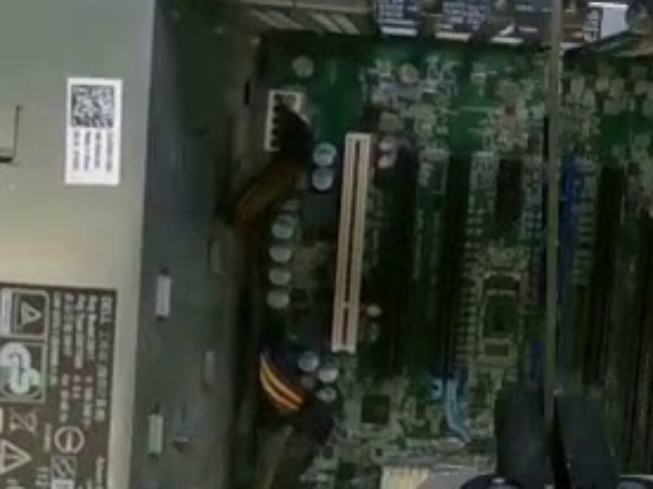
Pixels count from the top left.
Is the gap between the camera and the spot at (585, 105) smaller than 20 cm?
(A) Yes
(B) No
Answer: (B)
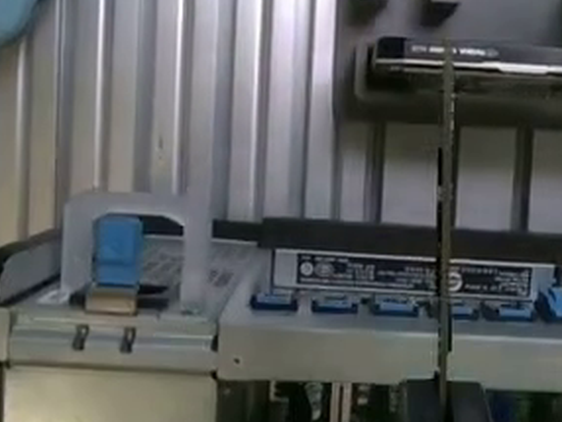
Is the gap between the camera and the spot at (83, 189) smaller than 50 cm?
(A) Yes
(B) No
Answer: (A)
